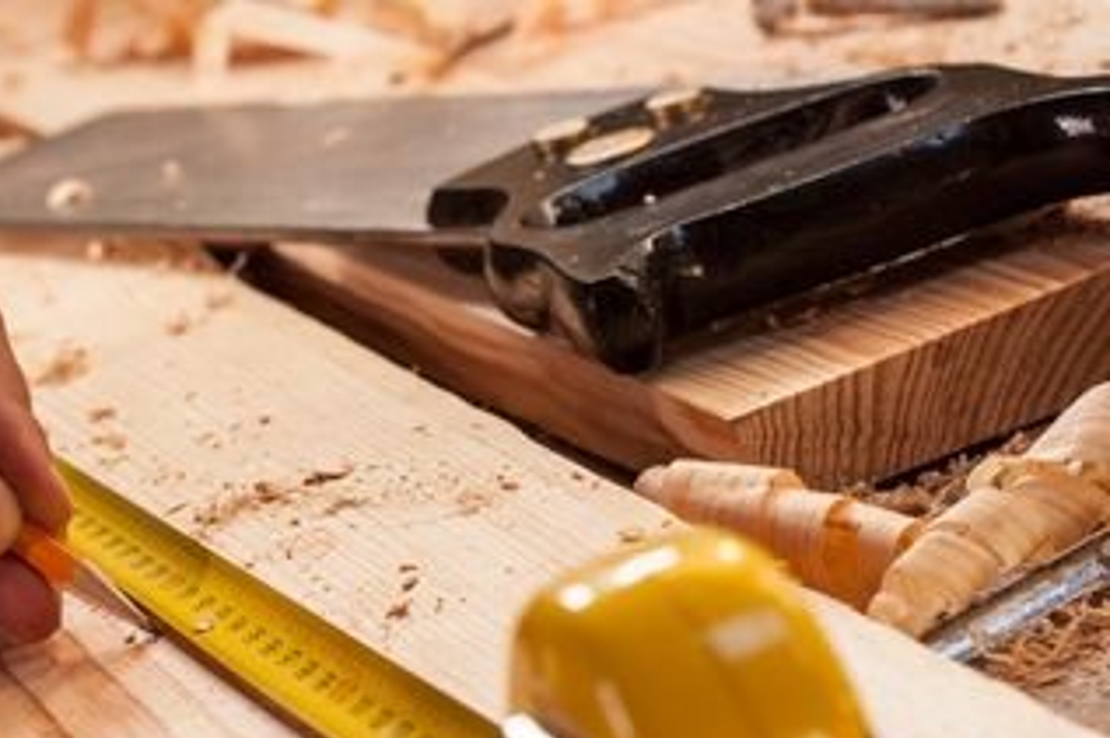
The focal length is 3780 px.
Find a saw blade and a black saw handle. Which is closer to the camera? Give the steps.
Saw blade: pixel (243, 169), depth ≈ 95.2 cm
Black saw handle: pixel (761, 194), depth ≈ 78.0 cm
Comparison: 78.0 < 95.2
Closer to the camera: black saw handle
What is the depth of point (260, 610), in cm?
75.1
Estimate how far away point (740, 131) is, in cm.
81.6
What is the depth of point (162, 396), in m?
0.859
